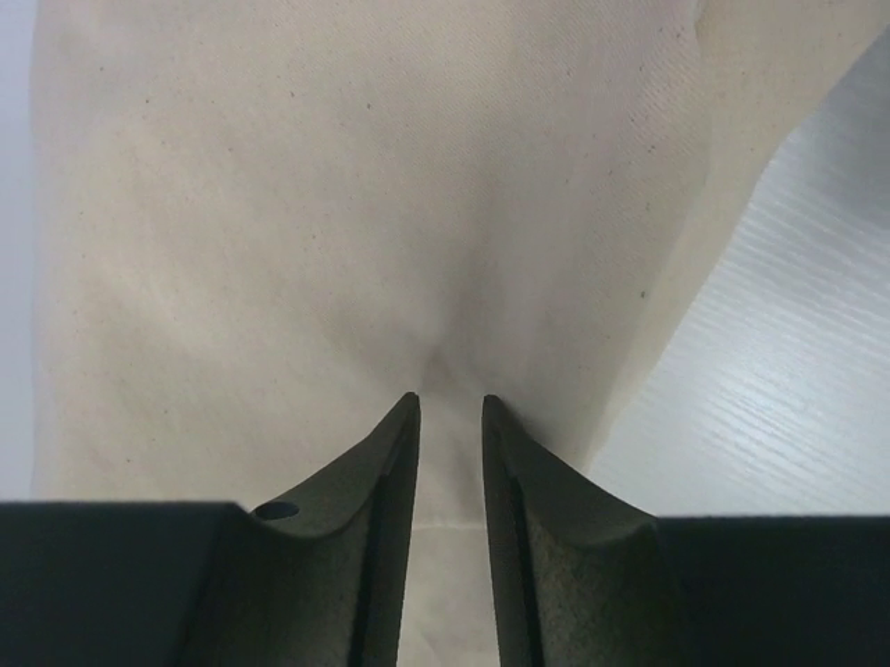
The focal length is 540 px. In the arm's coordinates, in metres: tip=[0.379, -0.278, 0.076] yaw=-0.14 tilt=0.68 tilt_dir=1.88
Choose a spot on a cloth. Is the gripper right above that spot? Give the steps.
Cloth: at (316, 209)
Where the gripper would land: (465, 395)
Offset right in the image ≈ -0.043 m
Offset up in the image ≈ 0.054 m
Image right, in the arm's axes = (cos(yaw), sin(yaw)) = (cos(-0.14), sin(-0.14)) = (0.990, -0.140)
Image up, in the arm's axes = (-sin(yaw), cos(yaw)) = (0.140, 0.990)
Move = offset right · image right + offset up · image up = -0.043 · (0.990, -0.140) + 0.054 · (0.140, 0.990) = (-0.035, 0.059) m
Goal = tip + move = (0.379, -0.278) + (-0.035, 0.059) = (0.344, -0.219) m
Distance to move = √((-0.035)² + 0.059²) = 0.069 m
Lined up (within 0.02 m)? 0.069 ≥ 0.02, so no
